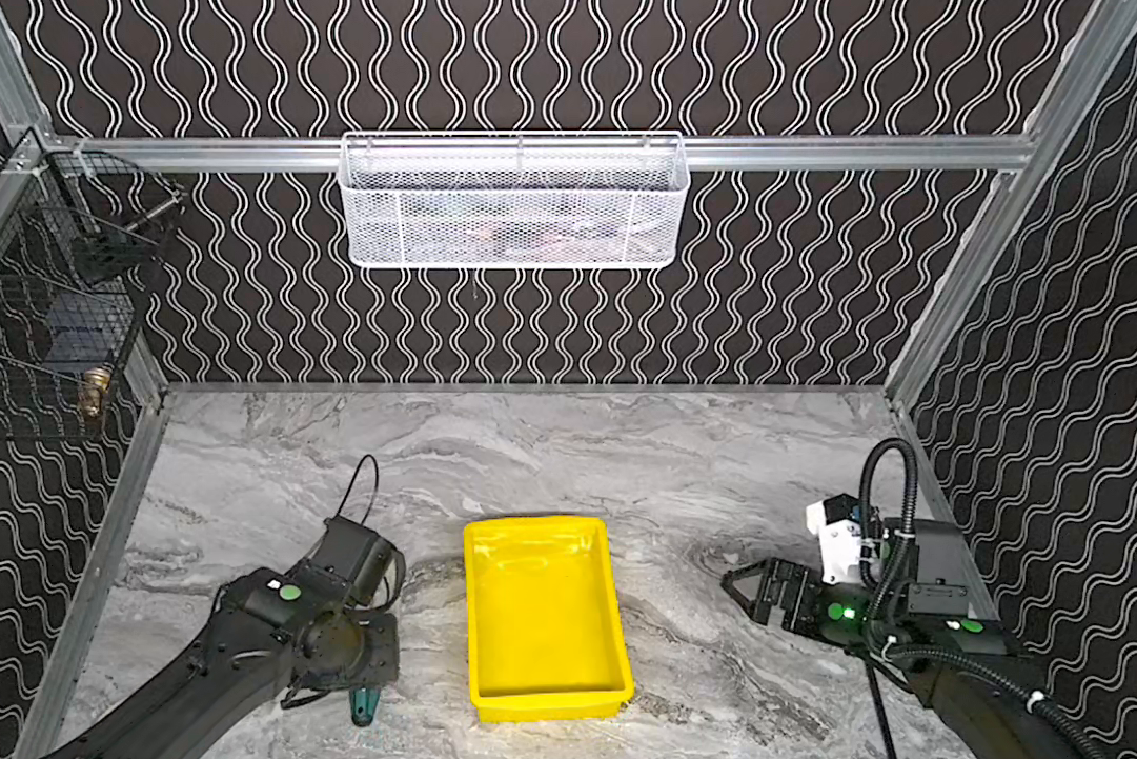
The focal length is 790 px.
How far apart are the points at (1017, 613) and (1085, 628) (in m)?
0.127
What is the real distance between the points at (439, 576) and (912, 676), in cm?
56.6
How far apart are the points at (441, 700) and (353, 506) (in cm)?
30.8
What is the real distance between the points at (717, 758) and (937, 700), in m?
0.329
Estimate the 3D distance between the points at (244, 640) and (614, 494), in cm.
66.5
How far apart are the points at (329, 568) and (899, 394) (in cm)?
100.1
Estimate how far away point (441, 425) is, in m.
1.186
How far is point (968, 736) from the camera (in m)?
0.565
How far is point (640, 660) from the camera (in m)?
0.948
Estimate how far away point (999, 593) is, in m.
1.035
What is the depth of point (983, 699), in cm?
55.1
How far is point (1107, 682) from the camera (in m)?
0.842
